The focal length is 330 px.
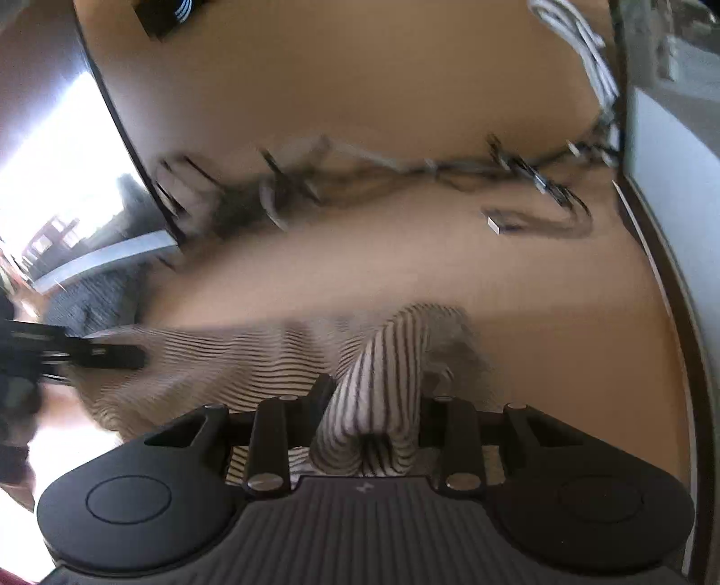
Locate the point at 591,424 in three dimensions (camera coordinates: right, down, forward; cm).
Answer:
(10.4, 5.5, 12.4)

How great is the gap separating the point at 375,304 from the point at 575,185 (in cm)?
18.0

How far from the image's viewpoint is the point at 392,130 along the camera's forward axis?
0.25 meters

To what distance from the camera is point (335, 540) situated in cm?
4.2

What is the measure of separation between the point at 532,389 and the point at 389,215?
0.568 feet

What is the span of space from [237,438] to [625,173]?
299 millimetres

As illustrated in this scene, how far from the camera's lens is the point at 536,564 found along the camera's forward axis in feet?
0.11

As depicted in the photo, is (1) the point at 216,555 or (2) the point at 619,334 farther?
(2) the point at 619,334

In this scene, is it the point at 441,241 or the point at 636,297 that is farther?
the point at 441,241

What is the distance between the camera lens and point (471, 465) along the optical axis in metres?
0.06

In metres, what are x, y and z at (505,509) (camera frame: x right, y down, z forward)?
(0.024, 0.036, 0.048)

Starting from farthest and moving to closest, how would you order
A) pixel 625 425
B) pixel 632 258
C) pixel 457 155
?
pixel 457 155, pixel 632 258, pixel 625 425

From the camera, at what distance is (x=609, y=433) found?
11.8cm

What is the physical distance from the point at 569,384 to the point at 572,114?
0.21m

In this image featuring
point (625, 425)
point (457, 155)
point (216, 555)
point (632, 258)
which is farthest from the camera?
point (457, 155)

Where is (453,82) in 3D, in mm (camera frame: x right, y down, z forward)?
(65, -171, 208)

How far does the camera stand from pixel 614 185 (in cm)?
19.5

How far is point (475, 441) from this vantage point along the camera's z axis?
7.0 centimetres

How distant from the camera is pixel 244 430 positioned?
8.1 centimetres

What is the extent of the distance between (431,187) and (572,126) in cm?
13.7

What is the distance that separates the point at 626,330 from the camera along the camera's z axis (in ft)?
0.47

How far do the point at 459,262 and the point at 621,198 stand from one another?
0.467ft
